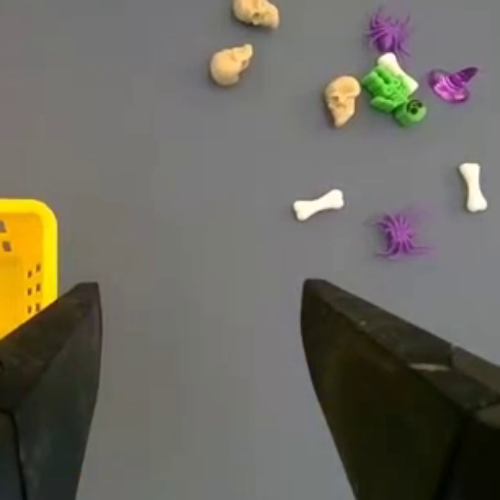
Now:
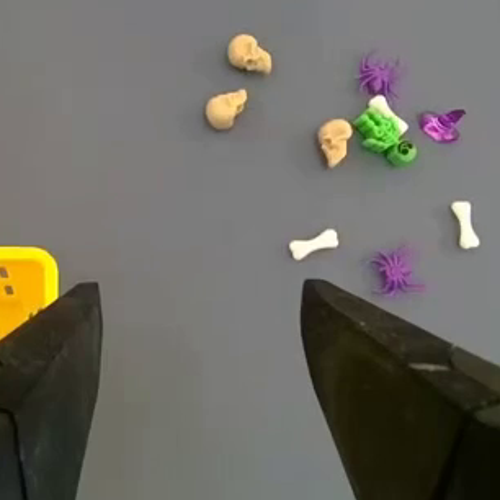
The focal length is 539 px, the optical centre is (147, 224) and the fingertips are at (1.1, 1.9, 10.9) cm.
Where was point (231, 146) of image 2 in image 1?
[235, 103]
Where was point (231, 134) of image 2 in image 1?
[235, 91]
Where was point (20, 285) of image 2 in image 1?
[18, 241]
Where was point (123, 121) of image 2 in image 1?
[123, 76]
